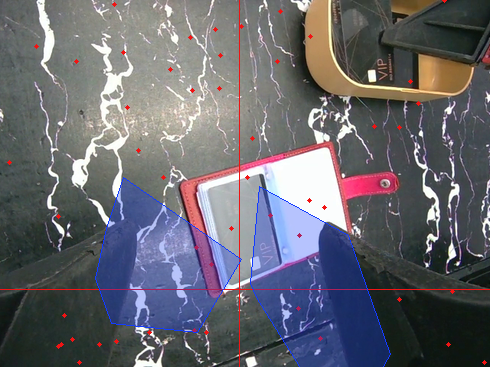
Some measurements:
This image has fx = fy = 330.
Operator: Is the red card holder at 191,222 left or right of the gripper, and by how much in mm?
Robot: 31 millimeters to the left
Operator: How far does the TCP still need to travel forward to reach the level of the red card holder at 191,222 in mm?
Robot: about 70 millimeters
